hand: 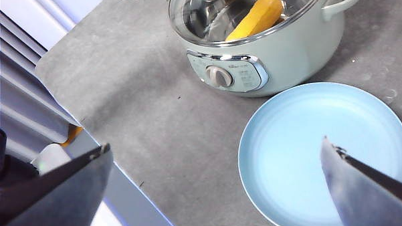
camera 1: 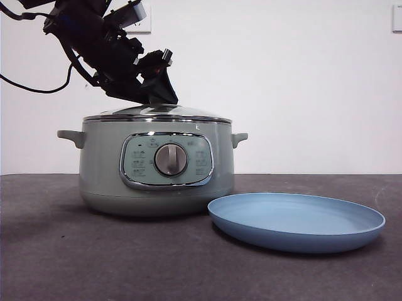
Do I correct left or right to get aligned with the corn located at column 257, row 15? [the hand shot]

Right.

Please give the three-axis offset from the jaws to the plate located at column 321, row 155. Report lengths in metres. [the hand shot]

0.045 meters to the right / 0.001 meters down / 0.001 meters back.

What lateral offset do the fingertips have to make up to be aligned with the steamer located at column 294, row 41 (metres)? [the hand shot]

0.094 meters to the right.

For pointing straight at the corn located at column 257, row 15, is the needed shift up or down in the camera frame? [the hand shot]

Up.

